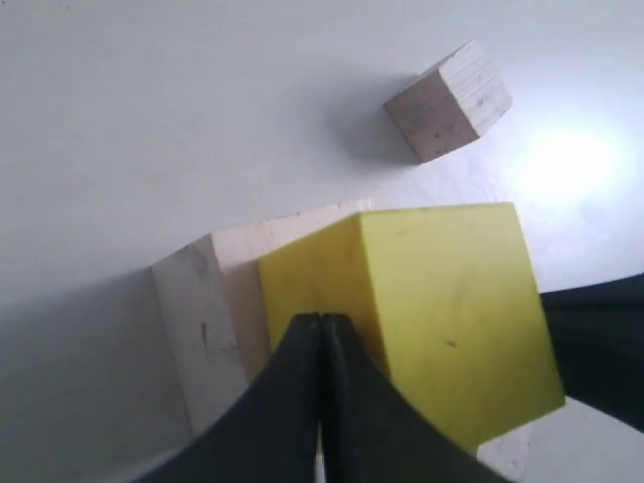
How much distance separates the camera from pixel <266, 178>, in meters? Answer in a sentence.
Pixel <266, 178> appears at a camera distance of 0.267 metres.

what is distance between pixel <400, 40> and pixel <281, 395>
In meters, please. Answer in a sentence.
The distance of pixel <400, 40> from pixel <281, 395> is about 0.316 metres.

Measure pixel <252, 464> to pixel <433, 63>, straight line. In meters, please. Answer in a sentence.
The real-world distance between pixel <252, 464> and pixel <433, 63> is approximately 0.346 metres.

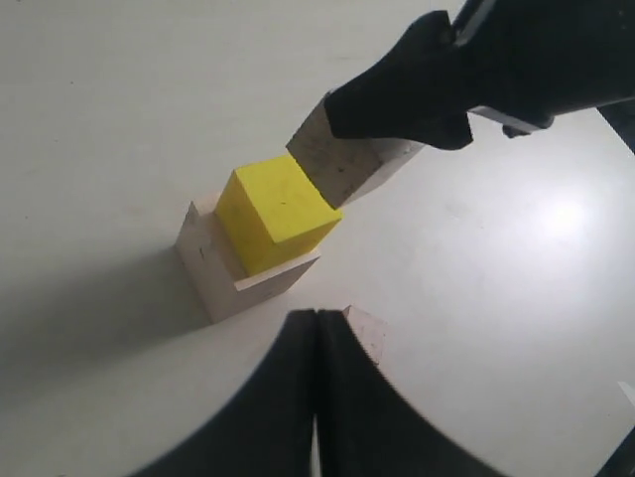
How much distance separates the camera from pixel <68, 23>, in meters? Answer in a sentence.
Pixel <68, 23> appears at a camera distance of 0.513 metres.

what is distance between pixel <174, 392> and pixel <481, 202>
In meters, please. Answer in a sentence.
The distance of pixel <174, 392> from pixel <481, 202> is about 0.434 metres.

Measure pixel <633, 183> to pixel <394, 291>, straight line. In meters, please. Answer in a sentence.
The real-world distance between pixel <633, 183> and pixel <394, 291> is approximately 0.535 metres.

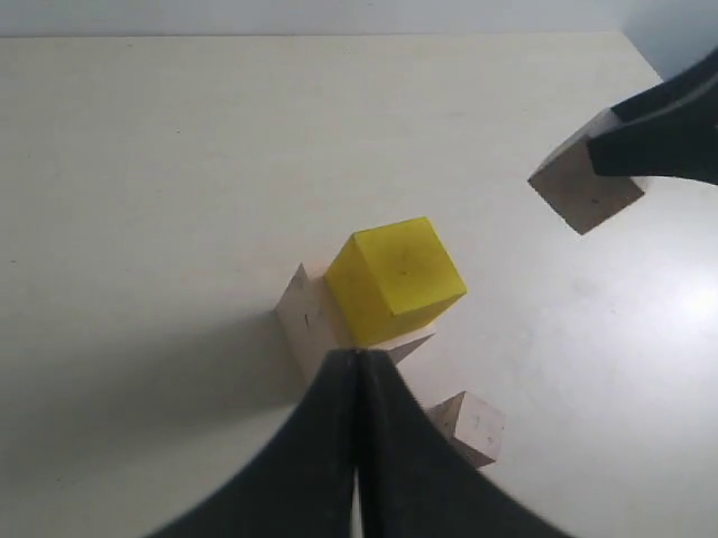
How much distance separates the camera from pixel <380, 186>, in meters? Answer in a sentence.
Pixel <380, 186> appears at a camera distance of 0.570 metres.

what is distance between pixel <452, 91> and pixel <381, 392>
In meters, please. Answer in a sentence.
The distance of pixel <452, 91> from pixel <381, 392> is about 0.655 metres.

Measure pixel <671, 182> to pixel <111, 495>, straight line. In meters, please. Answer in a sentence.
The real-world distance between pixel <671, 182> and pixel <111, 495> is approximately 0.761 metres.

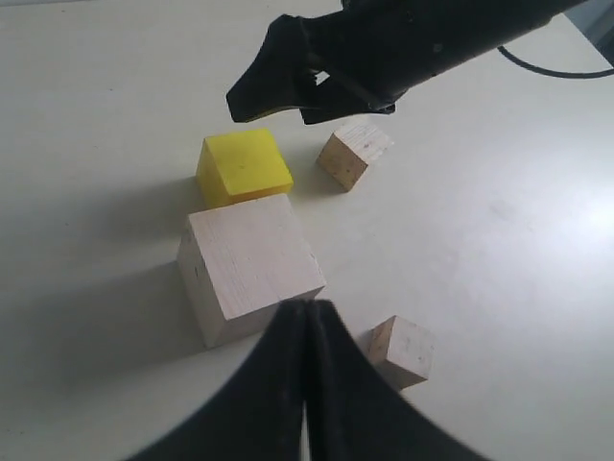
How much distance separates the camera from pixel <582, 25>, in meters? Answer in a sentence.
Pixel <582, 25> appears at a camera distance of 1.389 metres.

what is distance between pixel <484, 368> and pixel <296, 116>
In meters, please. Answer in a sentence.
The distance of pixel <484, 368> from pixel <296, 116> is about 0.317 metres.

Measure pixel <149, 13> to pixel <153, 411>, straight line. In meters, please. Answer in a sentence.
The real-world distance between pixel <149, 13> and pixel <153, 411> is approximately 0.417 metres.

